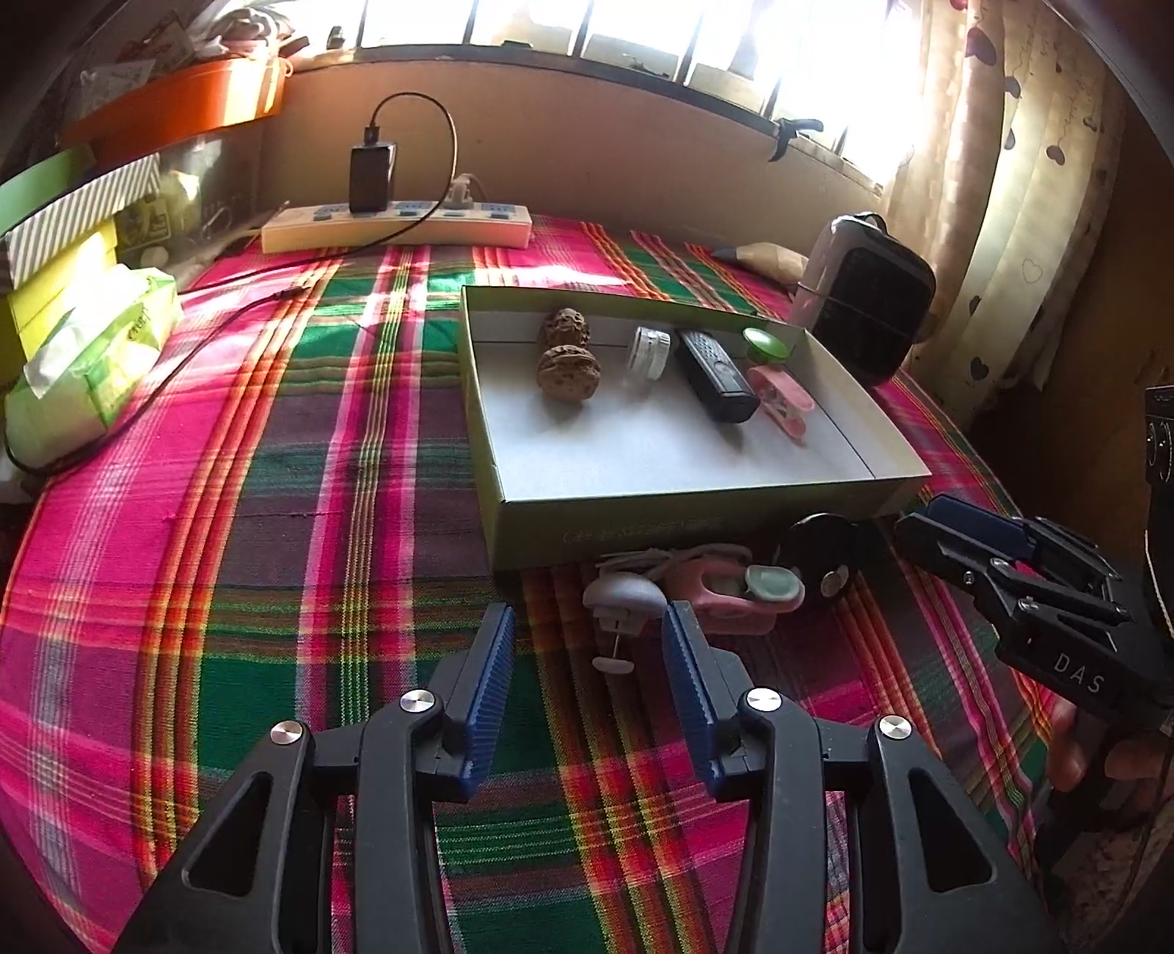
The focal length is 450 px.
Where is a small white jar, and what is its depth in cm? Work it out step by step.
Pixel: (650, 353)
Opposite edges: (642, 381), (654, 329)
Size in the image = √((654 - 642)² + (381 - 329)²) = 53 px
Real size ≈ 2.9 cm
Distance from the camera = focal length · real size / size in the image = 450 · 2.9 / 53 = 24.6 cm
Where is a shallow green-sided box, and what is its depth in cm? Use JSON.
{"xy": [698, 507], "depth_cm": 14.7}
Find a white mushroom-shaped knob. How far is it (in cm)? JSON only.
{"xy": [624, 599], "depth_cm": 12.5}
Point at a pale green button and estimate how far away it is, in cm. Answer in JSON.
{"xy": [775, 585], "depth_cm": 14.2}
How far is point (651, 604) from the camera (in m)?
0.127
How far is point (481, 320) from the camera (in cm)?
22.1
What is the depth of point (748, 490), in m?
0.149
